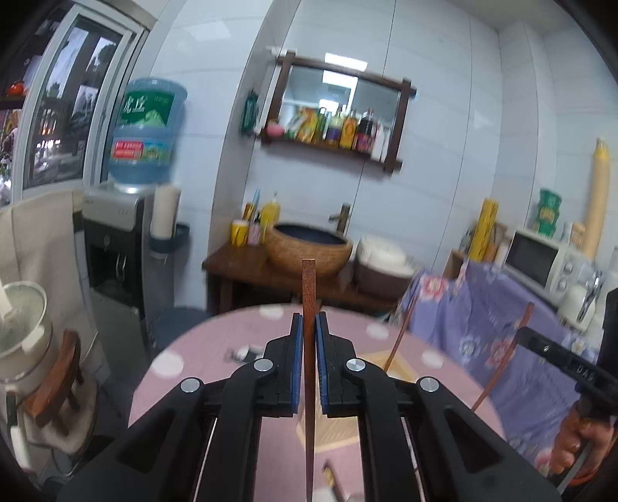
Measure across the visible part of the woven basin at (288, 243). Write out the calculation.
Actual size ≈ 34.8 cm
Edges: (264, 242), (348, 259)
Apparent size = √((348 − 264)² + (259 − 242)²) = 86 px
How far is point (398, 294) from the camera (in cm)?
88.5
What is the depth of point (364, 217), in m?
1.259
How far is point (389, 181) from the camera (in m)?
1.191
